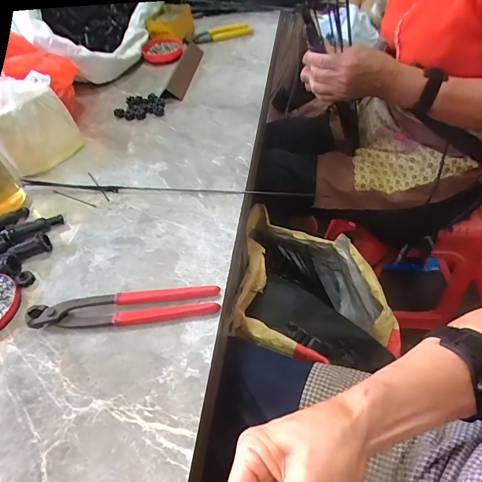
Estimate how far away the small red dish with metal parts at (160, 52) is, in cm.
80.7
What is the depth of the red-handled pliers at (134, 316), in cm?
38.0
